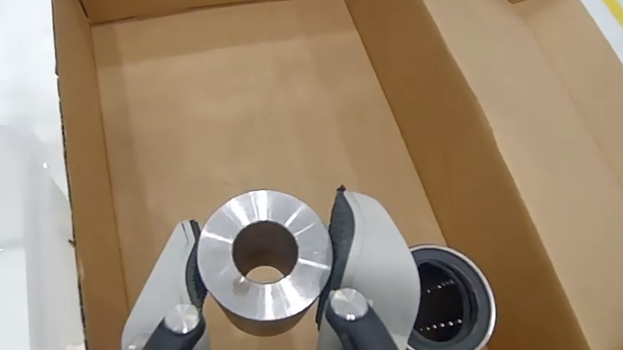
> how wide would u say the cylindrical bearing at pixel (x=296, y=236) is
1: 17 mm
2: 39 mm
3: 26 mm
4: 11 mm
2
